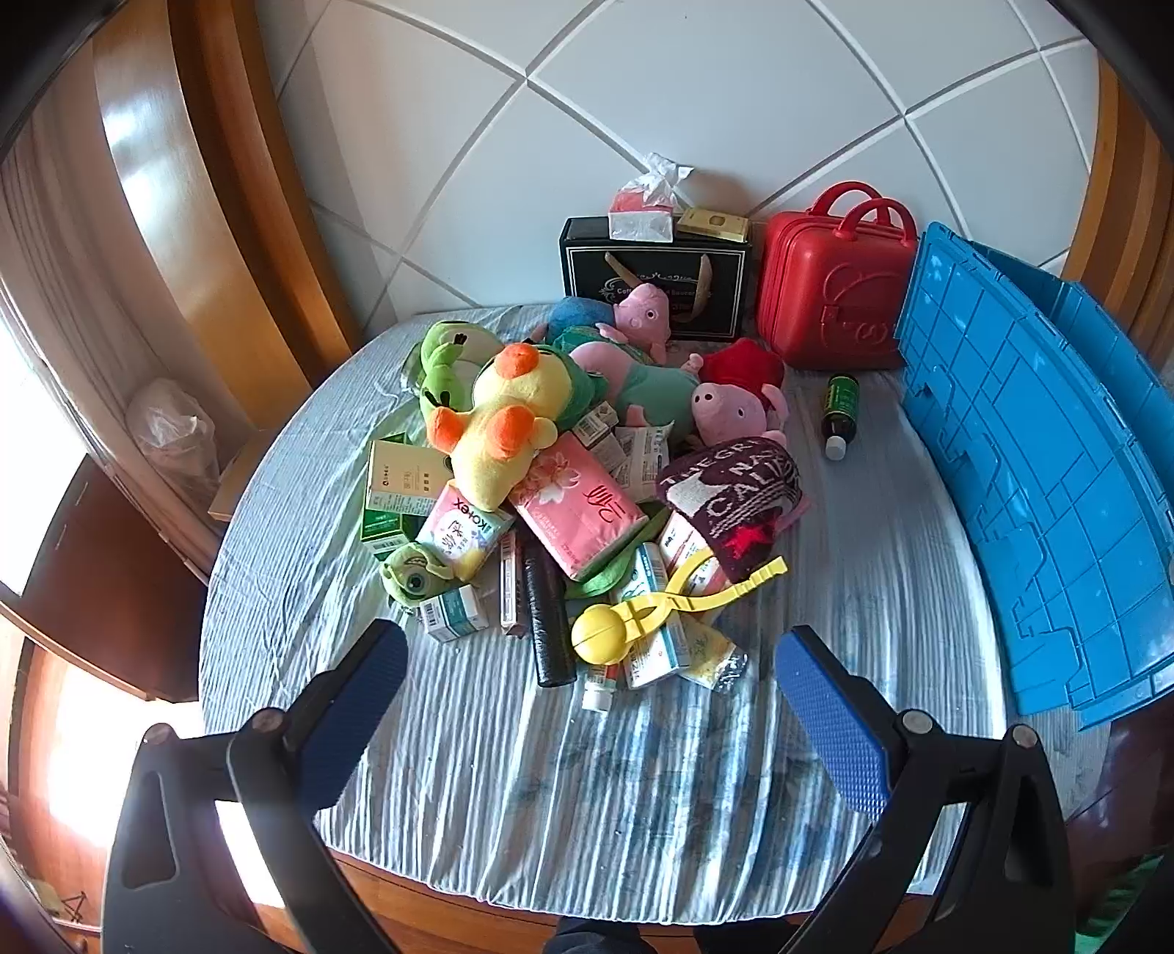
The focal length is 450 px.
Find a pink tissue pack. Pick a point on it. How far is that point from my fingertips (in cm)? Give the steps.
Where the fingertips would meet: at (585, 614), depth ≈ 13.1 cm
Pink tissue pack: at (572, 505), depth ≈ 41.6 cm
Ahead = object depth - fingertip depth = 41.6 - 13.1 = 28.5 cm
Right of the fingertips ≈ -1.2 cm
Down from the fingertips ≈ -2.7 cm
Straight-line distance = √(ahead² + right² + down²) = √(28.5² + (-1.2)² + (-2.7)²) = 28.7 cm
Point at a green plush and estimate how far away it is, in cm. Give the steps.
Pixel: (413, 574)
Edge pixels: (403, 545), (429, 598)
Apparent size = √((429 - 403)² + (598 - 545)²) = 59 px
Physical size ≈ 6.0 cm
Distance from the camera = focal length · physical size / apparent size = 450 · 6.0 / 59 = 45.8 cm
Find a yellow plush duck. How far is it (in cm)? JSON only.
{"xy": [523, 392], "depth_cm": 41.2}
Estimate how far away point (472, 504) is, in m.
0.420
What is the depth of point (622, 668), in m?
0.402
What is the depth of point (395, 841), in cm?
31.1
